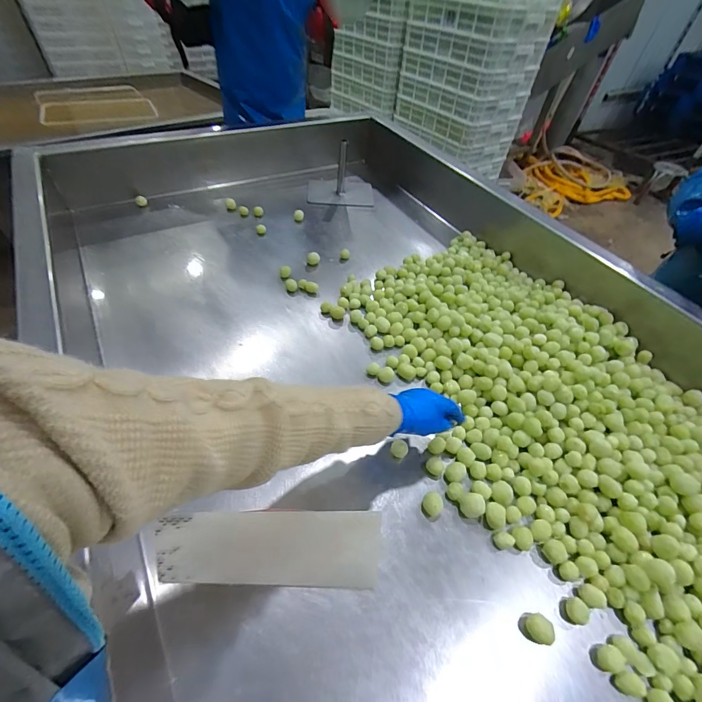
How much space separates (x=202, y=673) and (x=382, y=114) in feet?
8.30

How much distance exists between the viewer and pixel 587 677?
43.5cm

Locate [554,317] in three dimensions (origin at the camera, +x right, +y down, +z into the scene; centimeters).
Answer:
(42.5, -7.1, 72.7)

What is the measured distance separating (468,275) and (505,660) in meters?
0.74

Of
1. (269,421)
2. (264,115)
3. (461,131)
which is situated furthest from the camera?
(461,131)

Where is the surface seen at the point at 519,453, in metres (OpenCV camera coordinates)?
(0.291, 0.177, 0.600)

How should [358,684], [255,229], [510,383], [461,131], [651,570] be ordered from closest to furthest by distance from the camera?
[358,684]
[651,570]
[510,383]
[255,229]
[461,131]

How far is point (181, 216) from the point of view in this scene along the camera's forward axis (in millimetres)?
1007

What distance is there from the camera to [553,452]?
1.957 feet

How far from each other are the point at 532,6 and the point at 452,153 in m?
0.58

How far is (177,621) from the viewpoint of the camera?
1.431ft

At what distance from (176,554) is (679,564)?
688 millimetres

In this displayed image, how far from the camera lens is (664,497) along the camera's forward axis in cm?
54.7

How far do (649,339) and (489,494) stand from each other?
21.22 inches

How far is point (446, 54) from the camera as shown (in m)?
1.68

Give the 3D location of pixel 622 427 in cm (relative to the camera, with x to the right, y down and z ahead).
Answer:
(47.7, 13.4, 61.2)

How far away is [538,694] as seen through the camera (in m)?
0.43

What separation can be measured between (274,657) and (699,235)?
1138mm

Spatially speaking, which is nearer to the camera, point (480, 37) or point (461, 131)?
point (480, 37)

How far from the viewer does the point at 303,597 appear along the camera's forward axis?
0.46 meters

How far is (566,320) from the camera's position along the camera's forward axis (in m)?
0.72

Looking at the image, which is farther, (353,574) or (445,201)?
(445,201)
